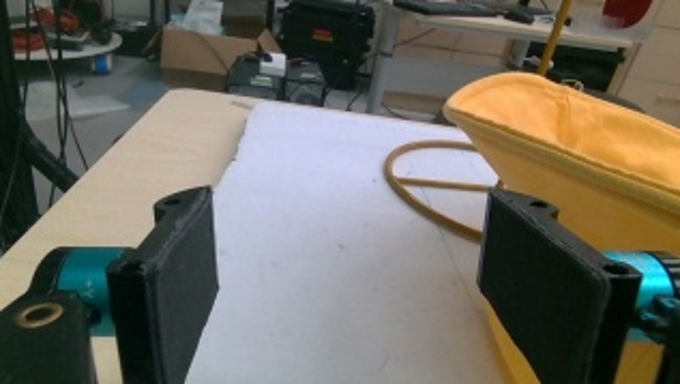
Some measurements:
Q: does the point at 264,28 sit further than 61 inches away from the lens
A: Yes
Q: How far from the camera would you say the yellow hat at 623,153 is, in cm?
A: Approx. 25.6 centimetres
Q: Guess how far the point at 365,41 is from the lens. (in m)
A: Approx. 2.692 metres
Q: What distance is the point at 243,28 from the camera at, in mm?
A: Approx. 2573 millimetres
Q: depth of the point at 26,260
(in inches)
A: Approx. 8.6 inches
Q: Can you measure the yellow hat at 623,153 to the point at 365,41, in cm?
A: Approx. 257.6 centimetres
